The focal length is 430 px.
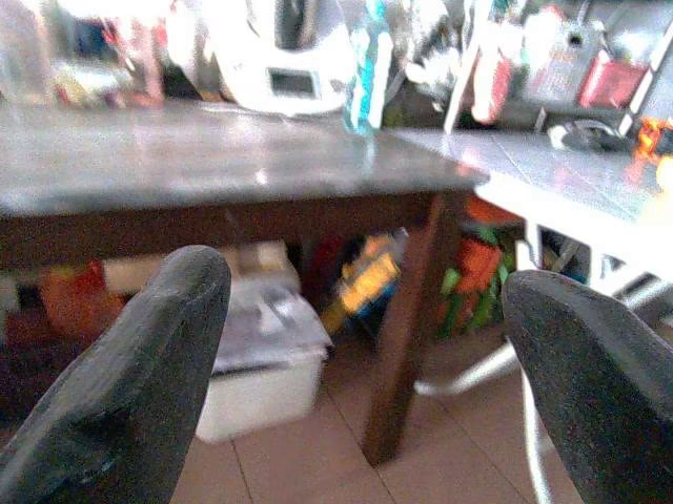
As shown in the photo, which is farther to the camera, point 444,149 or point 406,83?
point 406,83

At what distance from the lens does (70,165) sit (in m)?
0.463

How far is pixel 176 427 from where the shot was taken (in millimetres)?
72

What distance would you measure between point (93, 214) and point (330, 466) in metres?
0.757

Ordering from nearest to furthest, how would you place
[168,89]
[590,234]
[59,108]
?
[590,234] → [59,108] → [168,89]

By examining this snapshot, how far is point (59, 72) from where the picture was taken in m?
0.683

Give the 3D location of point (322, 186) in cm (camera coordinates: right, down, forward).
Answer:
(-2.1, -7.8, 50.9)

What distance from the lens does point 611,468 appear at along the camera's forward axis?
0.066m

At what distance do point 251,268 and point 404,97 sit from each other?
23.31 inches

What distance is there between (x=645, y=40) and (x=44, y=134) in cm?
146.4

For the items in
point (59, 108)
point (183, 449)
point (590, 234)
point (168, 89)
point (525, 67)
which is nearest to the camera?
point (183, 449)

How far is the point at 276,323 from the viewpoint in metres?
0.939

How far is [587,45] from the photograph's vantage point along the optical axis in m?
1.061

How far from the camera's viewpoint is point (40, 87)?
2.327ft

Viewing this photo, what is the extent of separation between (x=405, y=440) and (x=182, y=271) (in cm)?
104.6

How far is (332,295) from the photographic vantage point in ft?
3.627

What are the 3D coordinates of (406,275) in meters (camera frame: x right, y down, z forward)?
(0.115, 0.040, 0.740)

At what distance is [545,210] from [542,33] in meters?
0.660

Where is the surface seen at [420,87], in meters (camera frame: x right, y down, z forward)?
(0.199, -0.407, 1.054)

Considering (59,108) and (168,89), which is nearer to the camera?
(59,108)

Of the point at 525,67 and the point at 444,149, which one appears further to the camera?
the point at 525,67

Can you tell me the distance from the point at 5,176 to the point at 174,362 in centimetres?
46.3

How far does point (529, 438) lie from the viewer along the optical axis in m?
0.878
